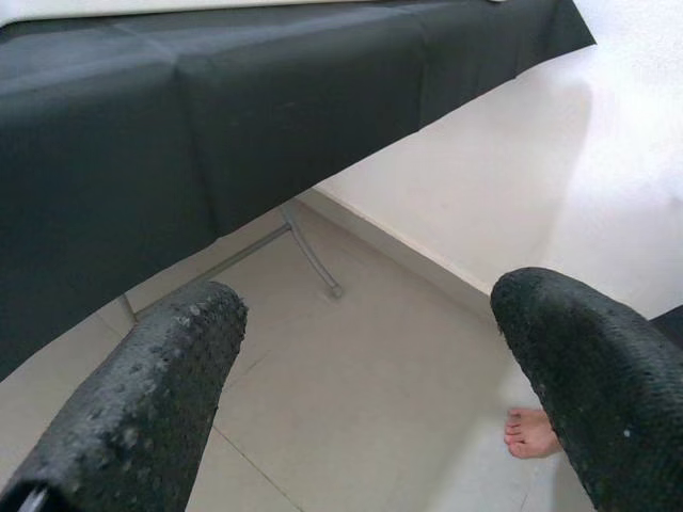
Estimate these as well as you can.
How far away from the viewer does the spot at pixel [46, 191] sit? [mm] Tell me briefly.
About 169 millimeters.
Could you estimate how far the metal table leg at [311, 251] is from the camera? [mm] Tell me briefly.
Depth: 1019 millimeters.
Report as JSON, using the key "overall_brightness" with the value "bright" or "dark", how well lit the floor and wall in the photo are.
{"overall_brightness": "bright"}
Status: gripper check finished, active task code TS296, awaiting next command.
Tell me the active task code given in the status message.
The active task code is TS296.
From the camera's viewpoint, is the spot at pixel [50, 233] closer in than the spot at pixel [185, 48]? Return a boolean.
True
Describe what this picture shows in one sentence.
Two dark, textured gripper fingers reach over a pale tiled floor beside a dark-covered table with metal legs, with a white wall behind and a bare foot at the lower right.
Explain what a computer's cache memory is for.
Cache memory keeps frequently used data close to the processor so it can be accessed faster than from main memory.
